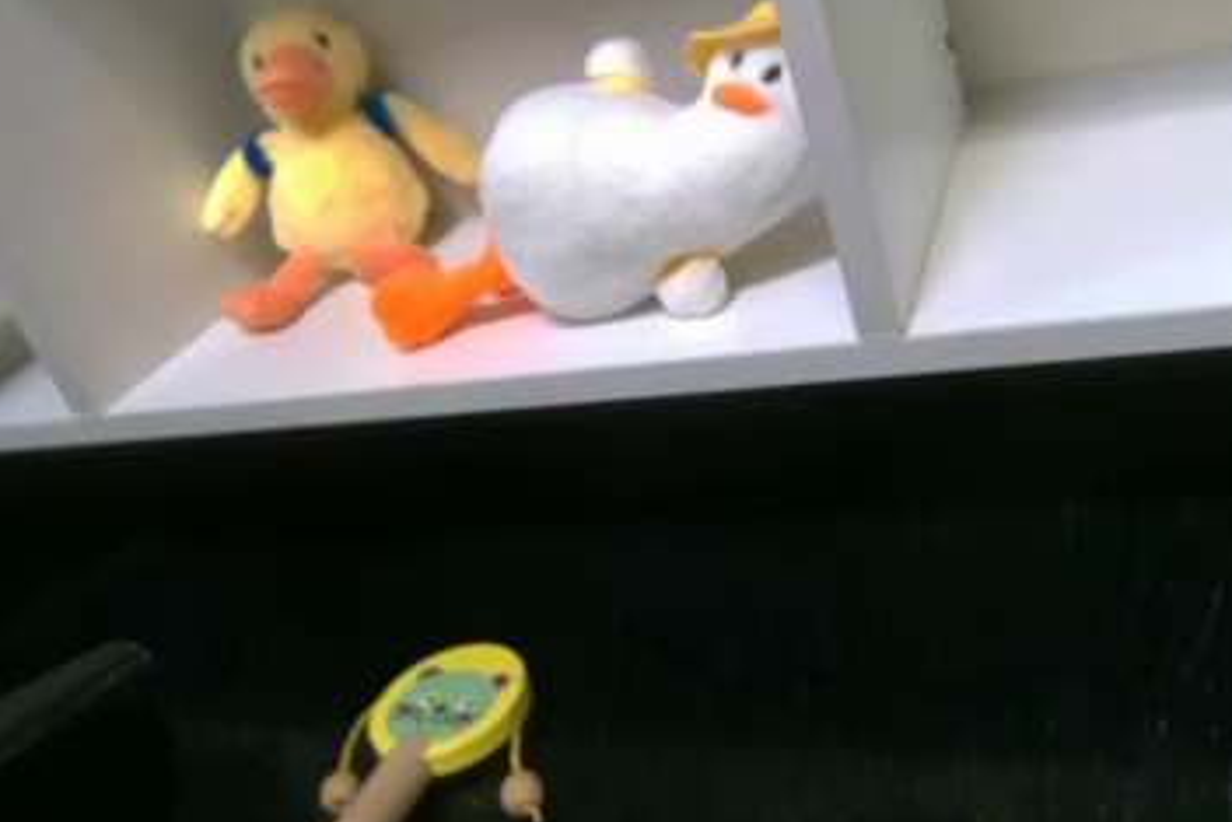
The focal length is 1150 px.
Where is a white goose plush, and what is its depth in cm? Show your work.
Pixel: (635, 180)
Opposite edges: (557, 90), (611, 311)
Apparent size = √((611 − 557)² + (311 − 90)²) = 228 px
Actual size ≈ 7.3 cm
Depth = focal length × actual size ÷ apparent size = 1150 × 7.3 ÷ 228 = 36.8 cm
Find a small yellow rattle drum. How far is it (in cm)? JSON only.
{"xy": [439, 718], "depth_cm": 34.1}
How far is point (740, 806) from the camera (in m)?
0.300
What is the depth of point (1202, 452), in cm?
37.3
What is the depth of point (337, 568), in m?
0.463
